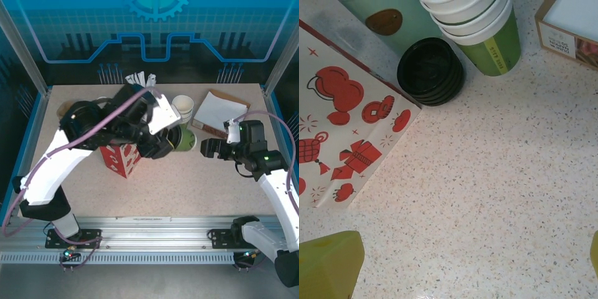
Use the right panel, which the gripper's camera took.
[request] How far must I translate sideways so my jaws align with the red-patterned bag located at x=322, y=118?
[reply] left by 17.9 cm
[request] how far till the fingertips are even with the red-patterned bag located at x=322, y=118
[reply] around 20.3 cm
